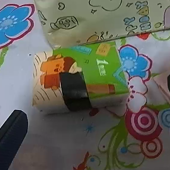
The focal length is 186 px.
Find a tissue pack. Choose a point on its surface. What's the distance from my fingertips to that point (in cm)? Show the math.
Where the fingertips would meet: pixel (97, 108), depth ≈ 13.1 cm
Tissue pack: pixel (79, 80), depth ≈ 13.2 cm
Forward = object depth − fingertip depth = 13.2 − 13.1 = 0.1 cm
Right of the fingertips ≈ -1.3 cm
Down from the fingertips ≈ -2.0 cm
Total distance = √(forward² + right² + down²) = √(0.1² + (-1.3)² + (-2.0)²) = 2.4 cm
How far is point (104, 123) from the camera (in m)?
0.139
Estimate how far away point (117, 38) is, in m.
0.191
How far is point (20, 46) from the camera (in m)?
0.194
